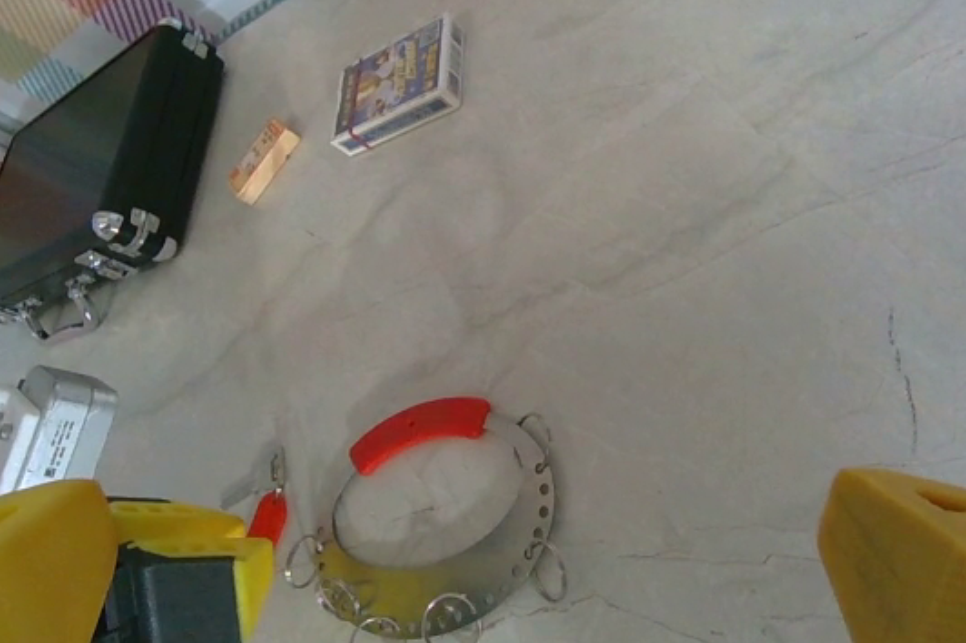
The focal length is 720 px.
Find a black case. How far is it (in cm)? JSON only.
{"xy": [137, 229], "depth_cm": 51.6}
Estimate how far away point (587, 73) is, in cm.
35.2
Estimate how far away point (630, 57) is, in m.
0.337
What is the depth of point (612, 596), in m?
0.245
